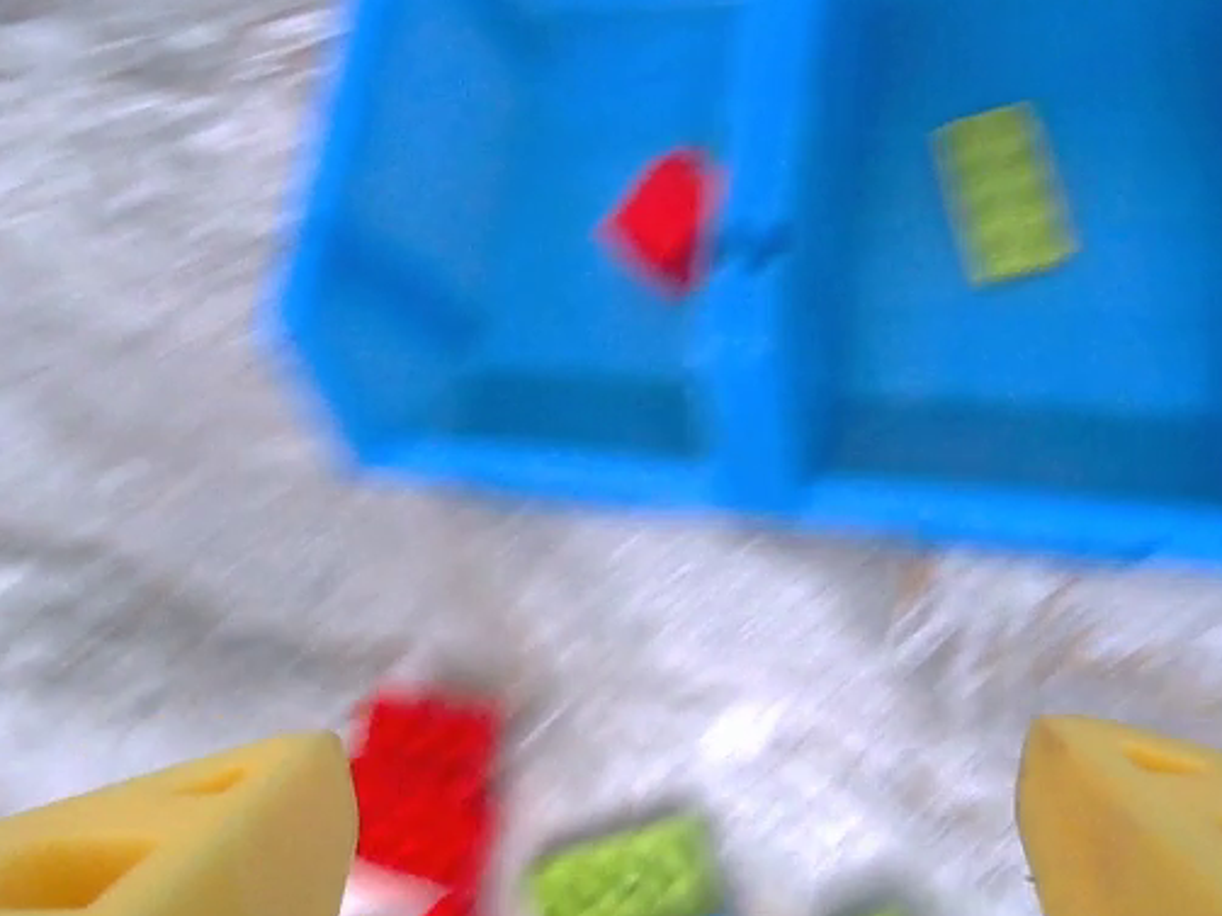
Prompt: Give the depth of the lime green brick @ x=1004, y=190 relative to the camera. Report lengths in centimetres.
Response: Depth: 34 centimetres.

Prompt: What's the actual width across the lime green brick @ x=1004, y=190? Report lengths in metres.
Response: Around 0.04 metres across.

